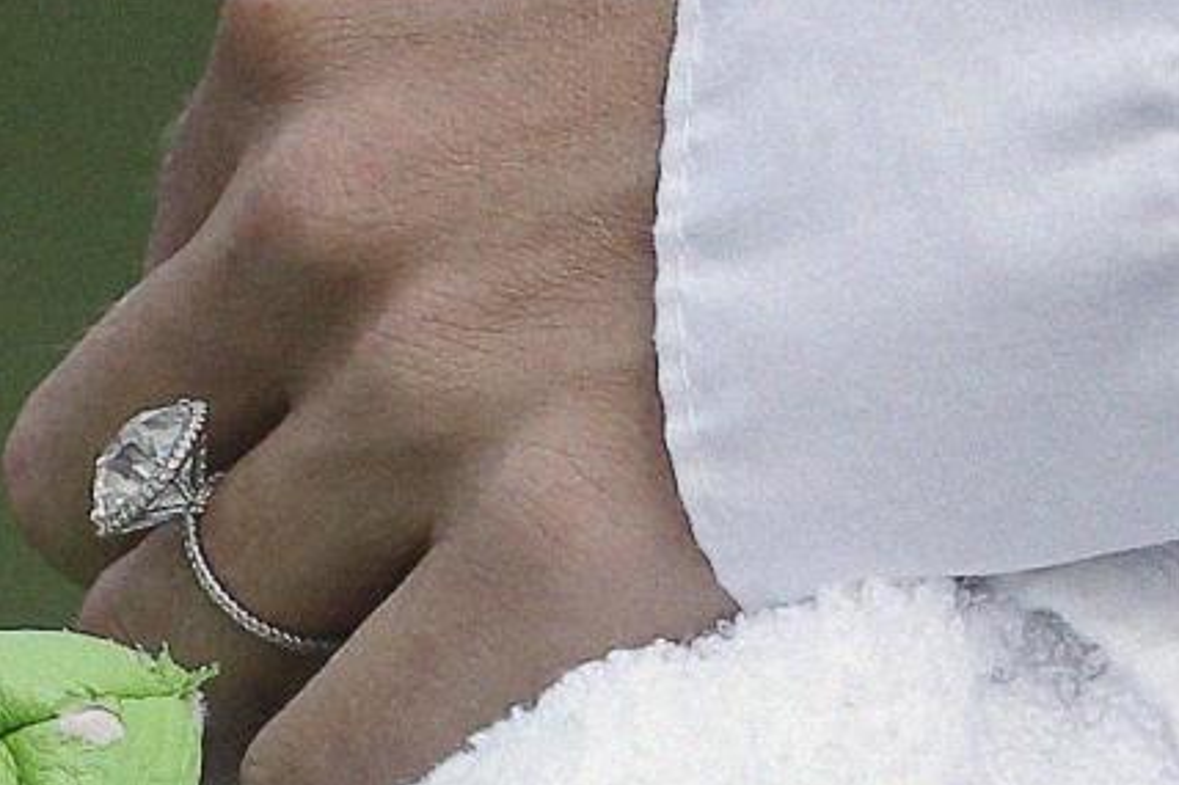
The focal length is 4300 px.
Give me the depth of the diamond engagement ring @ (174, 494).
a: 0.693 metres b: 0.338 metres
b
